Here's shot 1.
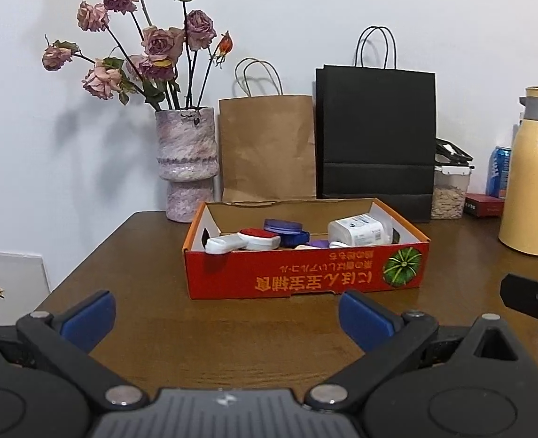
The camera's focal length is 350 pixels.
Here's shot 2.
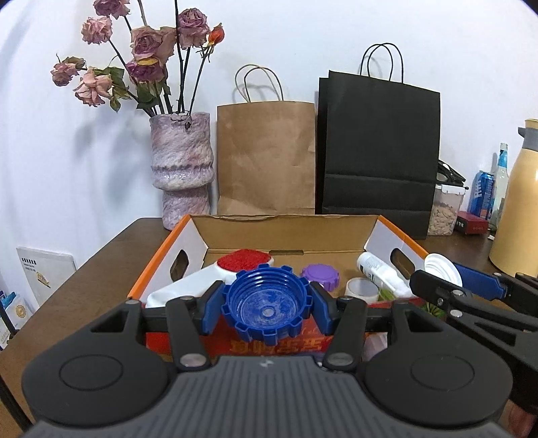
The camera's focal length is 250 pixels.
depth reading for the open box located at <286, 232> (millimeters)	413
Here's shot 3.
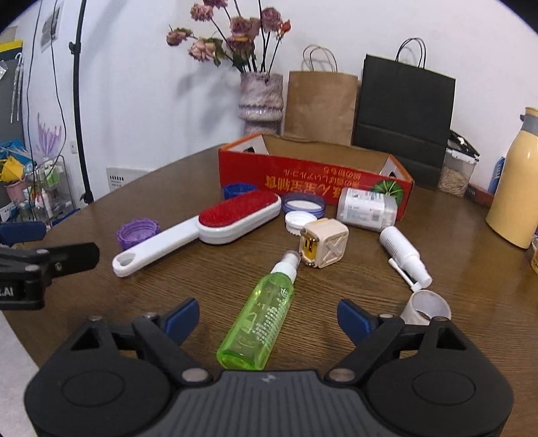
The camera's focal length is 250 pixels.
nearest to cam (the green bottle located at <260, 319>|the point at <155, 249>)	green bottle located at <260, 319>
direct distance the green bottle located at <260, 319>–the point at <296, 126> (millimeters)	649
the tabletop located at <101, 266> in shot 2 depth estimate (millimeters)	361
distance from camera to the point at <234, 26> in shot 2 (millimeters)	438
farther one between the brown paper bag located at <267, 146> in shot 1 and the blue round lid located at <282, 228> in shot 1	brown paper bag
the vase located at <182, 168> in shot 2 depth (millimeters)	442
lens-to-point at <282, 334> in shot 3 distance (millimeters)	189
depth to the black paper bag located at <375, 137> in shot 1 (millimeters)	685
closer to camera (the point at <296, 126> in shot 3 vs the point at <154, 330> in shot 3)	point at <154, 330> in shot 3
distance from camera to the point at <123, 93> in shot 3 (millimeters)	850
